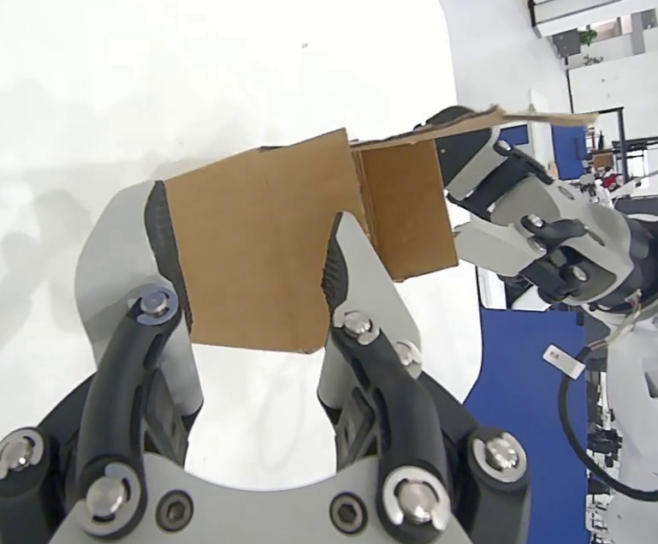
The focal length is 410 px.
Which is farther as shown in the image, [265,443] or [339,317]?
[265,443]

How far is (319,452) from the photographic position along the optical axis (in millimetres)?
327

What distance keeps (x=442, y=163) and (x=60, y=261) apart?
0.223 metres

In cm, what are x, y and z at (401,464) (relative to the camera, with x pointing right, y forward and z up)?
(1.1, 6.8, -2.9)

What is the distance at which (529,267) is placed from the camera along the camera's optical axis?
0.240 m

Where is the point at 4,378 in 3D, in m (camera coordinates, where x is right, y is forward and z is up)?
(-0.122, 0.140, -0.042)

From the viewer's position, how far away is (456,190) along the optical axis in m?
0.274

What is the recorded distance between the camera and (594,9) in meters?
5.335

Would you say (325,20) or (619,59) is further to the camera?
(619,59)

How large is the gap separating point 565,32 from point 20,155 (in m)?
7.540

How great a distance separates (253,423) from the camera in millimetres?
262

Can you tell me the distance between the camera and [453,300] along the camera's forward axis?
617mm

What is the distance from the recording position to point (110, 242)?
9.0 centimetres

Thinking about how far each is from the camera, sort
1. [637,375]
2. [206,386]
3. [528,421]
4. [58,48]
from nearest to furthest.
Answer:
[58,48] < [206,386] < [637,375] < [528,421]

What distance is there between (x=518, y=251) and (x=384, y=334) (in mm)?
160

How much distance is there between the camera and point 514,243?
0.226m

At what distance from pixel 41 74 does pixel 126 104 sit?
4.1 centimetres

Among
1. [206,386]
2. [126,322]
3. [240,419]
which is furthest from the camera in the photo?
[240,419]

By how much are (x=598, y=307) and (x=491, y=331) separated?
0.875 meters

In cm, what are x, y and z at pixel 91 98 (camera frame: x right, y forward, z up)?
(-10.7, 16.4, 7.8)

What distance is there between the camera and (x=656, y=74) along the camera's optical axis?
18.772 feet

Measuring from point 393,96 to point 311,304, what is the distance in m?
0.378
